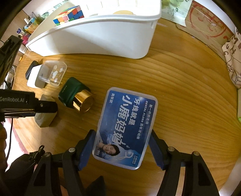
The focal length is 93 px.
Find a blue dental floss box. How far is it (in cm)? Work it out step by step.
Pixel: (127, 128)
Endpoints: (98, 121), (150, 135)
Span in the image = √((150 - 98)² + (135 - 121)²) = 54 px
Actual span ≈ 5.7 cm
Depth = focal length · actual span / span in the image = 93 · 5.7 / 54 = 9.8 cm
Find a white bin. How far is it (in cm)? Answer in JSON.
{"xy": [98, 37], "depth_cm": 9.4}
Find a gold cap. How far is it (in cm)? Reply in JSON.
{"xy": [76, 96], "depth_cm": 10.6}
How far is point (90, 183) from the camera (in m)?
0.12
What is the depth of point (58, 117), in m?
0.14
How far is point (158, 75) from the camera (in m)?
0.13
